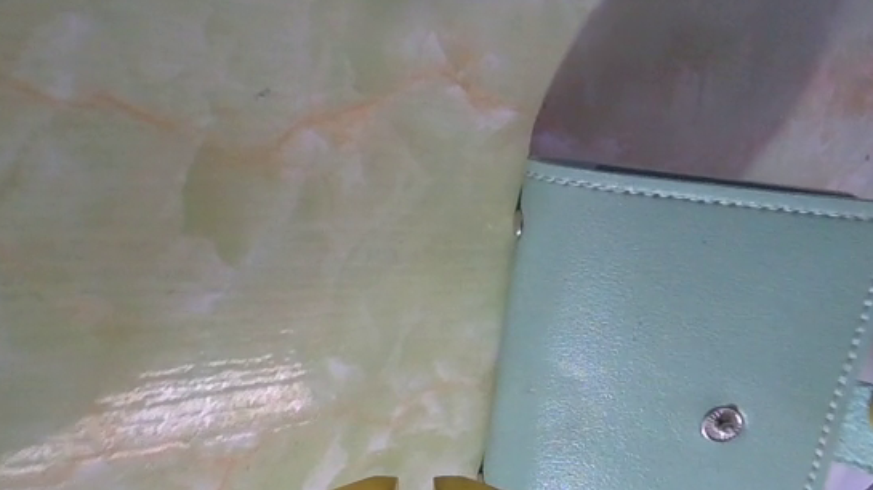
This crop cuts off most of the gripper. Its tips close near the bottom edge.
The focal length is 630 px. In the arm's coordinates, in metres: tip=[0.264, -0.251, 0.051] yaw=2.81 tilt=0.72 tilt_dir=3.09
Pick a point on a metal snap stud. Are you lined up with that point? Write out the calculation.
Metal snap stud: pixel (723, 423)
Where the gripper would land if it went straight down: (291, 374)
Error right in the picture ≈ 0.082 m
Error up in the picture ≈ -0.019 m
Picture right, in the arm's axes = (cos(yaw), sin(yaw)) = (cos(2.81), sin(2.81)) = (-0.946, 0.326)
Picture up, in the arm's axes = (-sin(yaw), cos(yaw)) = (-0.326, -0.946)
Move = error right × picture right + error up × picture up = 0.082 × (-0.946, 0.326) + (-0.019) × (-0.326, -0.946) = (-0.071, 0.045) m
New position = tip + move = (0.264, -0.251) + (-0.071, 0.045) = (0.193, -0.206) m
Length of the move = √((-0.071)² + 0.045²) = 0.084 m
Lined up (within 0.02 m)? 0.084 ≥ 0.02, so no
